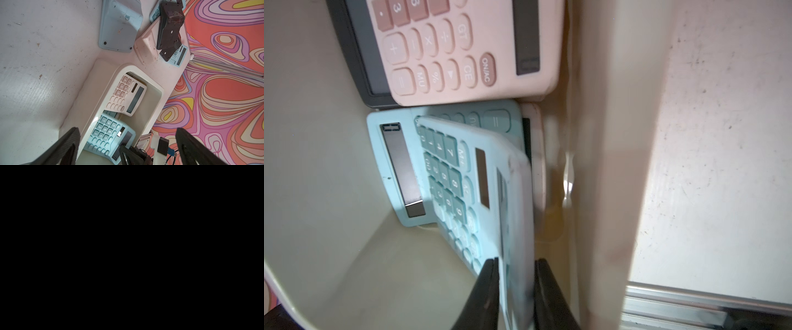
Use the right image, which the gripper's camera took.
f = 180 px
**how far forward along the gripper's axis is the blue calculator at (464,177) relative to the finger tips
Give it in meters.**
That'd be 0.046 meters.

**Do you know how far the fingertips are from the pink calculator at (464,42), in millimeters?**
I estimate 131 millimeters.

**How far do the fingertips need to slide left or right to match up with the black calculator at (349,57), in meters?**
I'd say 0.143 meters left.

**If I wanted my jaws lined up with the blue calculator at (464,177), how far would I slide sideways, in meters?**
0.038 meters left, approximately.

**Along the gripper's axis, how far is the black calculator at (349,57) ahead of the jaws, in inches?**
4.4 inches ahead.

